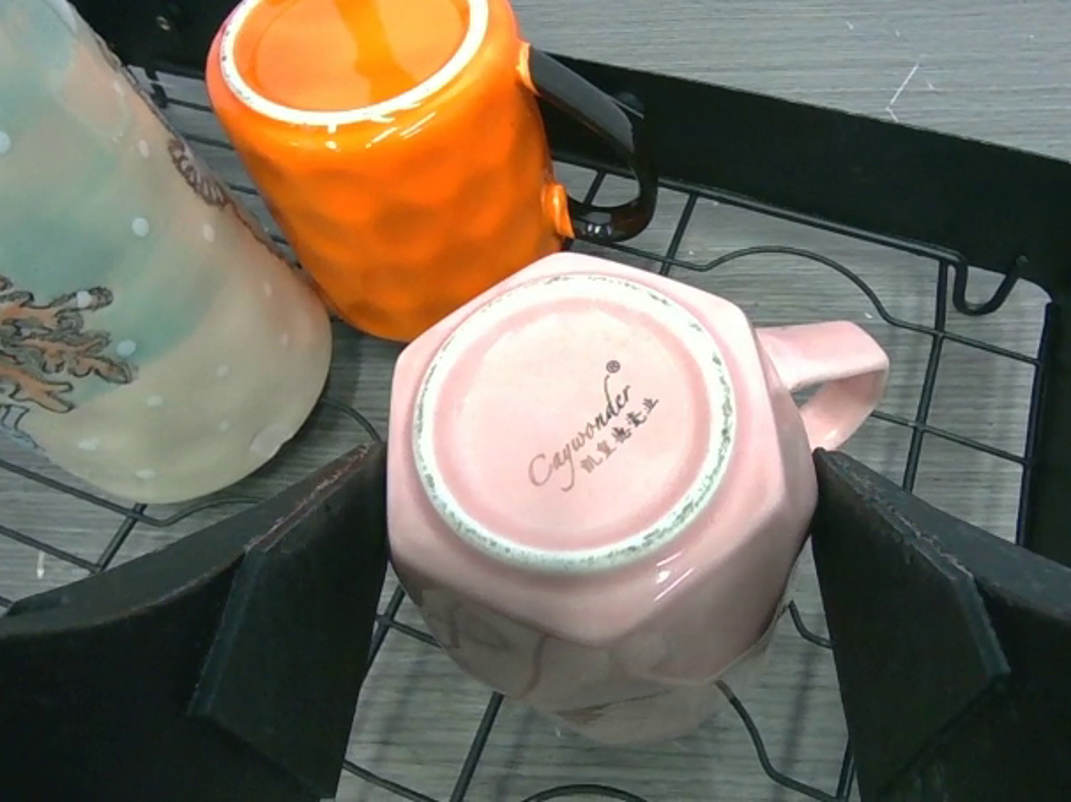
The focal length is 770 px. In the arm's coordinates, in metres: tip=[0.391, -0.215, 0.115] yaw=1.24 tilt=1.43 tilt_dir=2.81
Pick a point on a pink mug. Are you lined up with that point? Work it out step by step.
Pink mug: at (603, 438)
Where the gripper would land if it went straight down: (598, 474)
Gap right in the picture ≈ 0.002 m
Gap up in the picture ≈ -0.012 m, ignoring height (the point only appears above the landing spot because of the viewpoint)
Picture right, in the arm's axes = (cos(yaw), sin(yaw)) = (cos(1.24), sin(1.24)) = (0.325, 0.946)
Picture up, in the arm's axes = (-sin(yaw), cos(yaw)) = (-0.946, 0.325)
Move = gap right × picture right + gap up × picture up = 0.002 × (0.325, 0.946) + (-0.012) × (-0.946, 0.325) = (0.012, -0.002) m
Goal = tip + move = (0.391, -0.215) + (0.012, -0.002) = (0.403, -0.217) m
Length of the move = √(0.012² + (-0.002)²) = 0.012 m
Lined up (within 0.02 m)? 0.012 < 0.02, so yes
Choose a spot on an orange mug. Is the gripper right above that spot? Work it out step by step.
Orange mug: at (379, 76)
Where the gripper would land if it went straight down: (598, 474)
Gap right in the picture ≈ -0.054 m
Gap up in the picture ≈ 0.101 m
Picture right, in the arm's axes = (cos(yaw), sin(yaw)) = (cos(1.24), sin(1.24)) = (0.325, 0.946)
Picture up, in the arm's axes = (-sin(yaw), cos(yaw)) = (-0.946, 0.325)
Move = gap right × picture right + gap up × picture up = -0.054 × (0.325, 0.946) + 0.101 × (-0.946, 0.325) = (-0.113, -0.018) m
Goal = tip + move = (0.391, -0.215) + (-0.113, -0.018) = (0.278, -0.233) m
Length of the move = √((-0.113)² + (-0.018)²) = 0.114 m
Lined up (within 0.02 m)? 0.114 ≥ 0.02, so no
